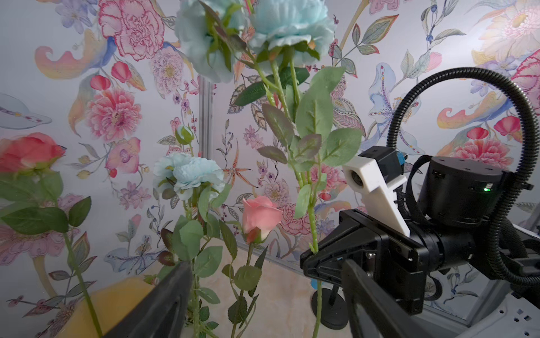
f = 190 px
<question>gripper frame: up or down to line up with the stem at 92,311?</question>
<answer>down</answer>
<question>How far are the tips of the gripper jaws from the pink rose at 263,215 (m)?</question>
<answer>0.151</answer>
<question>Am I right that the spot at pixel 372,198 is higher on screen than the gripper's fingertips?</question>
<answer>yes</answer>
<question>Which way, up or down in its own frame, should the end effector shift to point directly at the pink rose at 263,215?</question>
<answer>down</answer>
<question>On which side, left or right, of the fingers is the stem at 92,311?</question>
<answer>left</answer>
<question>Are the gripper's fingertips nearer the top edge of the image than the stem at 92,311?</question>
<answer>yes</answer>
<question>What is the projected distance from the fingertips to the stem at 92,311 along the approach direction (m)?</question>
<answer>0.119</answer>
